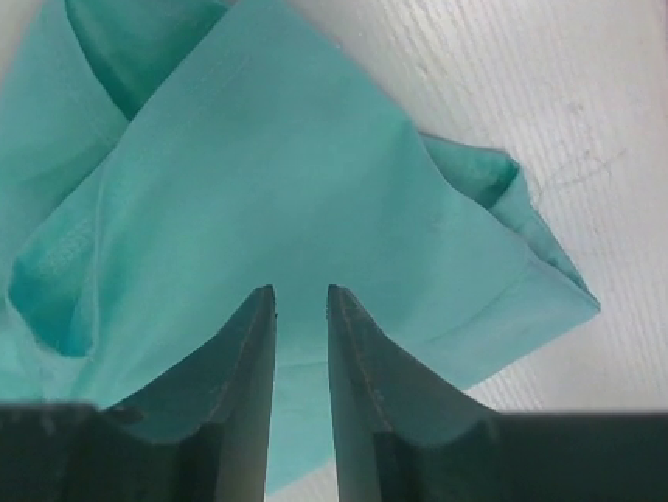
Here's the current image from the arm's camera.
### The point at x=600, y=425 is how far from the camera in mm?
33 mm

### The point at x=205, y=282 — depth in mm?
219 mm

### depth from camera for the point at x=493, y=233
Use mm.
220 mm

